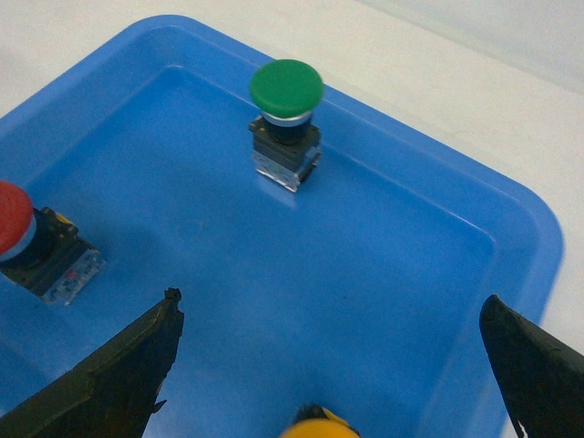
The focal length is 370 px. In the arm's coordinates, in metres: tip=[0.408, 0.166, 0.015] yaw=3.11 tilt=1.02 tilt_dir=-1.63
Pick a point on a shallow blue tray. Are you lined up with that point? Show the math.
Shallow blue tray: pixel (335, 294)
Going straight down, the gripper lands at: (311, 365)
Error right in the image ~ 0.014 m
Error up in the image ~ 0.039 m
Image right, in the arm's axes = (cos(yaw), sin(yaw)) = (cos(3.11), sin(3.11)) = (-1.000, 0.032)
Image up, in the arm's axes = (-sin(yaw), cos(yaw)) = (-0.032, -1.000)
Move = error right * image right + error up * image up = 0.014 * (-1.000, 0.032) + 0.039 * (-0.032, -1.000) = (-0.015, -0.039) m
Target = tip + move = (0.408, 0.166) + (-0.015, -0.039) = (0.393, 0.127) m
Length of the move = sqrt((-0.015)**2 + (-0.039)**2) = 0.042 m
Lined up (within 0.02 m)? 0.042 >= 0.02, so no
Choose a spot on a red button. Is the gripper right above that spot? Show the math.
Red button: pixel (15, 201)
Going straight down, the gripper lands at: (311, 365)
Error right in the image ~ -0.130 m
Error up in the image ~ 0.053 m
Image right, in the arm's axes = (cos(yaw), sin(yaw)) = (cos(3.11), sin(3.11)) = (-1.000, 0.032)
Image up, in the arm's axes = (-sin(yaw), cos(yaw)) = (-0.032, -1.000)
Move = error right * image right + error up * image up = -0.130 * (-1.000, 0.032) + 0.053 * (-0.032, -1.000) = (0.128, -0.057) m
Target = tip + move = (0.408, 0.166) + (0.128, -0.057) = (0.536, 0.109) m
Length of the move = sqrt(0.128**2 + (-0.057)**2) = 0.140 m
Lined up (within 0.02 m)? 0.140 >= 0.02, so no
